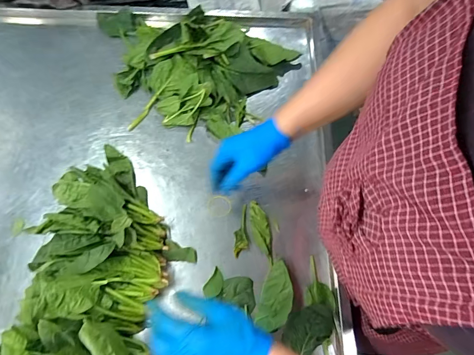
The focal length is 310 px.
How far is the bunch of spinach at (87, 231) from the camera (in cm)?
51.9
